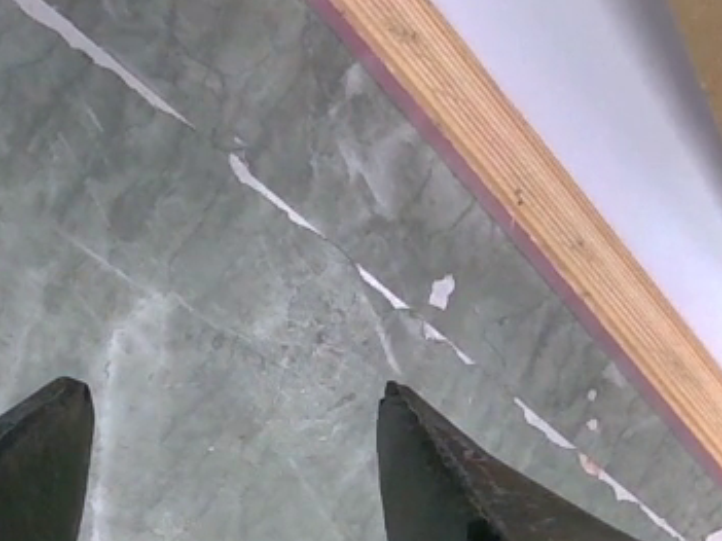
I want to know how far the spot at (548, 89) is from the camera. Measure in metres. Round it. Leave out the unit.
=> 0.21
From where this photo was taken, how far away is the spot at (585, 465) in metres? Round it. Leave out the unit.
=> 0.25
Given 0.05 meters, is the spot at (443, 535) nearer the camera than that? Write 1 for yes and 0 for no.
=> 0
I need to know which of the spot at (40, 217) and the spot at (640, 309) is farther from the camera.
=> spot at (640, 309)
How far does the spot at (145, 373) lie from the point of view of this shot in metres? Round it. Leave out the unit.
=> 0.21
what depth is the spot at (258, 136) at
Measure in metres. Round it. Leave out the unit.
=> 0.20
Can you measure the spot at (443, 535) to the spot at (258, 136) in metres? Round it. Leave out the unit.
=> 0.12
